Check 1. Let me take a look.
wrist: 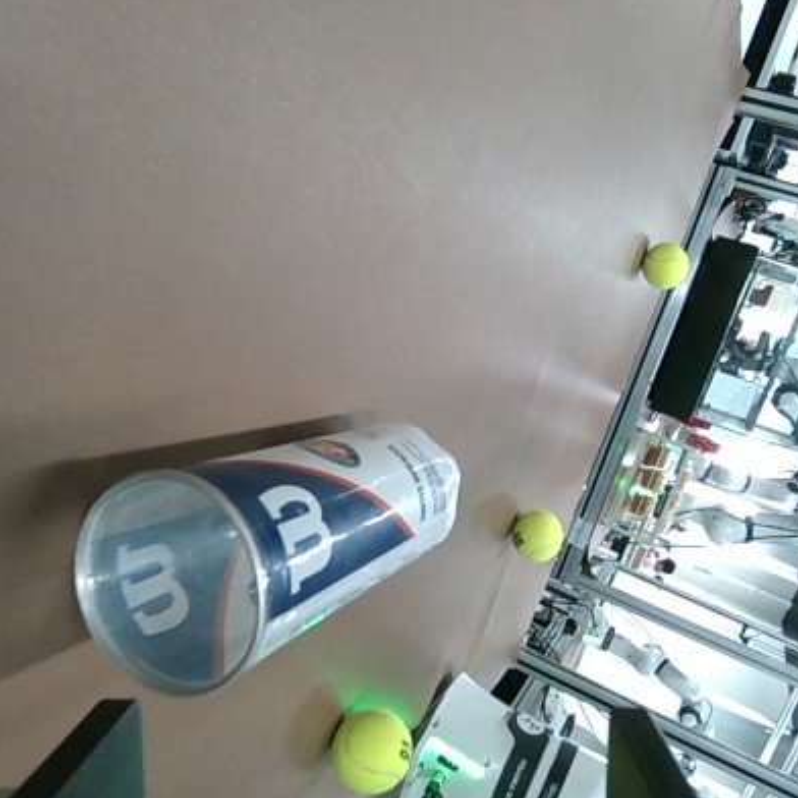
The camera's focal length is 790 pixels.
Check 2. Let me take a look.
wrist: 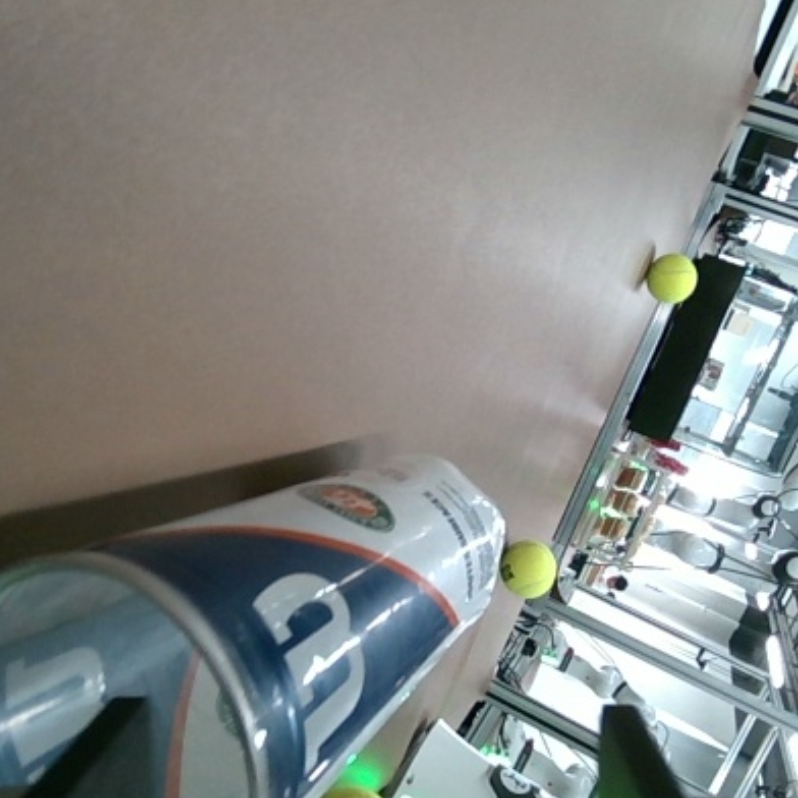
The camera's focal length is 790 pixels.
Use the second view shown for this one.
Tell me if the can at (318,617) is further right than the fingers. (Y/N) N
